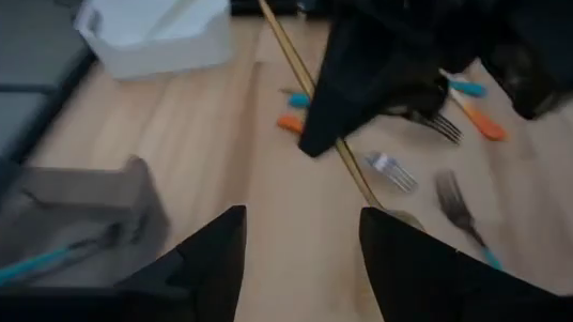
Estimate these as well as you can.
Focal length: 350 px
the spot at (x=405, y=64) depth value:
16.0 centimeters
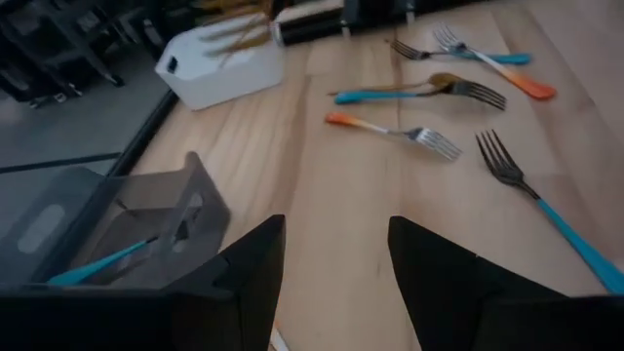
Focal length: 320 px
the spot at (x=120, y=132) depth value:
243.9 centimeters
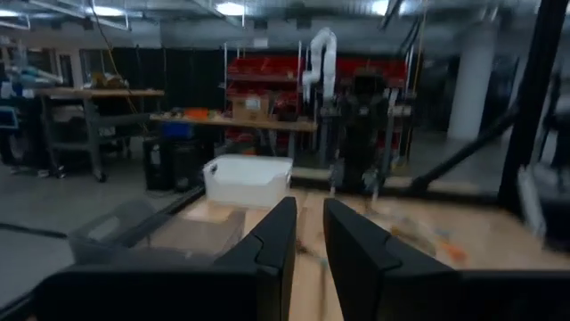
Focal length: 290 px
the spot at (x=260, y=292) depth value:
3.7 centimeters
